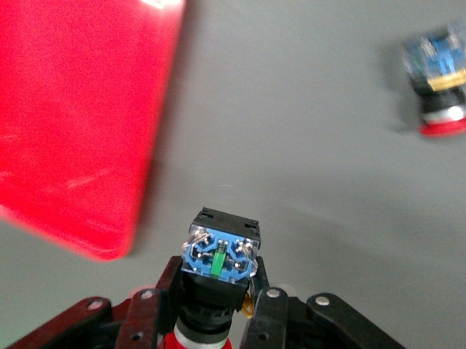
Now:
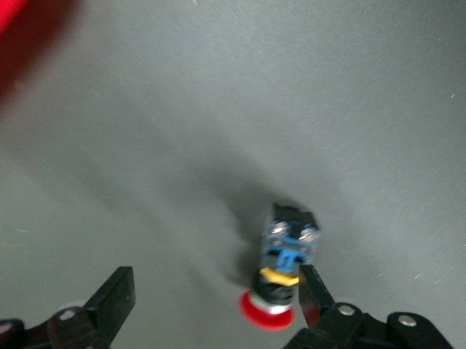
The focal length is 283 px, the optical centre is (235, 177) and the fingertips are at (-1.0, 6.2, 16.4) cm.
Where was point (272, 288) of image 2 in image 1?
[441, 98]
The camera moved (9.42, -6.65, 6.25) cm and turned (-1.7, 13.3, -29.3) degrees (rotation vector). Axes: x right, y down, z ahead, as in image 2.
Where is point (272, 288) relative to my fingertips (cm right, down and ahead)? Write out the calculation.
In image 1: (441, 98)
Lens distortion: small
With the camera's turn undone = (441, 98) rotated by (1.7, -13.3, 29.3) degrees = (368, 182)
Disparity in y = 182 - 288 = -106 px
Pixels from centre = 182 - 177 = 5 px
Depth = (focal length · move down - pixels from centre · move ahead) / disparity = (283 · (-6.65) - 5 · 6.25) / (-106) = (-1881.95 - 31.25) / (-106) = -1913.2 / (-106) = 18.0 cm
Right of the camera = (x - centre x) · depth / focal length = (272 - 235) · 18.0 / 283 = 2.4 cm
Down from the camera = (y - centre y) · depth / focal length = (288 - 177) · 18.0 / 283 = 7.1 cm
From the fingertips = (right, down, depth) - fingertips = (2.4, 7.1, 18.0) - (-1.0, 6.2, 16.4) = (3.4, 0.9, 1.6) cm
Would the fingertips close on that exact spot? maybe
